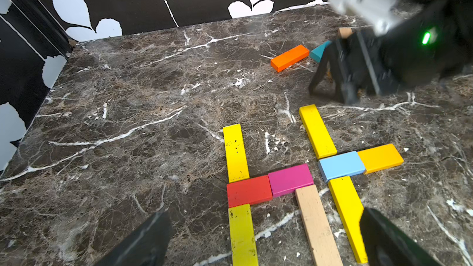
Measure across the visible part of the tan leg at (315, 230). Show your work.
Real span ≈ 3.1 cm
Edges: (306, 234), (329, 226)
Span in the image = sqrt((329 - 306)^2 + (234 - 226)^2) = 24 px
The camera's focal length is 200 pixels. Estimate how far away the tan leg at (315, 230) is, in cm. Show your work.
Depth = focal length * real span / span in the image = 200 * 3.1 / 24 = 25.8 cm
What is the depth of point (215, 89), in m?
0.403
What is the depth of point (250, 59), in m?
0.455
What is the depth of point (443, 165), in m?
0.298
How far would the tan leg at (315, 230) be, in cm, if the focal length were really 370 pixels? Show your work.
Depth = focal length * real span / span in the image = 370 * 3.1 / 24 = 47.8 cm
